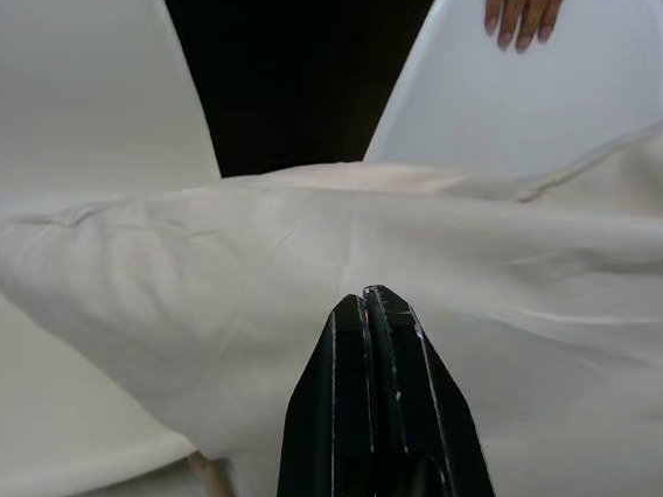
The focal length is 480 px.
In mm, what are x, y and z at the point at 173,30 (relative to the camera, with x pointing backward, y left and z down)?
(-504, 168, -232)

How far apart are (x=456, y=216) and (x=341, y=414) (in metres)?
0.080

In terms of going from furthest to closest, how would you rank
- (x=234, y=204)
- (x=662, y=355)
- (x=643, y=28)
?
(x=643, y=28)
(x=234, y=204)
(x=662, y=355)

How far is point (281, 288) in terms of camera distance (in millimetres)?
154

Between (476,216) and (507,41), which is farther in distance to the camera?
(507,41)

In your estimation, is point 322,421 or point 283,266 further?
point 283,266

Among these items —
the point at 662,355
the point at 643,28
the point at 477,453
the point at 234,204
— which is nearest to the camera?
the point at 477,453

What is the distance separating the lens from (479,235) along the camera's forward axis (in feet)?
0.427

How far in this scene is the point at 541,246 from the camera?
123mm

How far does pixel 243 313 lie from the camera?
0.525 feet

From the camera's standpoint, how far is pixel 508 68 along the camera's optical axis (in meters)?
0.519

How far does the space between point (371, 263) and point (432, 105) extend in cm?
41.2

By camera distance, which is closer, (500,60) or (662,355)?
(662,355)

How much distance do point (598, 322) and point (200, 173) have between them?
51.2 centimetres

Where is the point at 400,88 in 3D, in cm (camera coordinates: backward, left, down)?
(-50.5, -7.4, -17.1)

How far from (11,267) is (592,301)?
0.235 m

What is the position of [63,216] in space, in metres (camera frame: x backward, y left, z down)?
(-0.234, 0.132, -0.016)

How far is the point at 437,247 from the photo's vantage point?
0.449 feet

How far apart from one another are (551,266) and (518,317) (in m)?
0.016

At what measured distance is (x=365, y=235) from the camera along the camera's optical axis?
15.0 cm

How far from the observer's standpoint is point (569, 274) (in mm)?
123

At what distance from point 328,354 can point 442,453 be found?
0.026 m

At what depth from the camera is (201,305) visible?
0.553 feet
